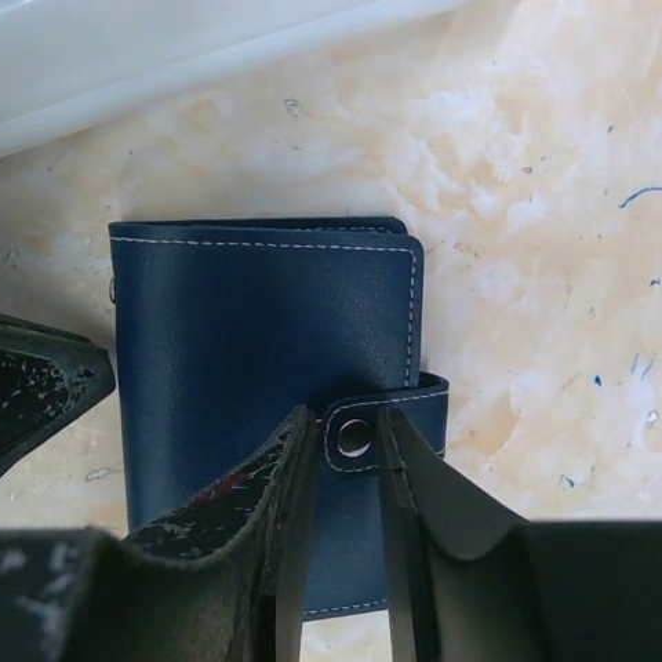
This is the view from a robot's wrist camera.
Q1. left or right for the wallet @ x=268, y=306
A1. left

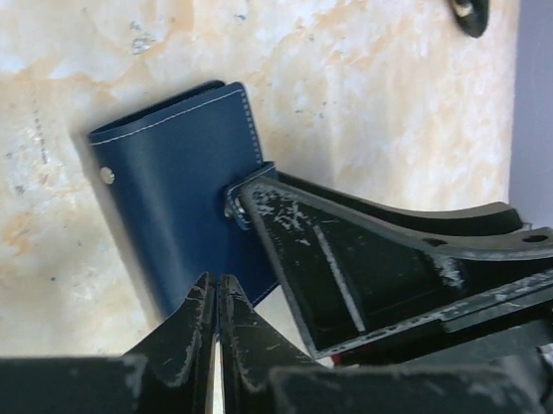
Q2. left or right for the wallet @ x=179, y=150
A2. left

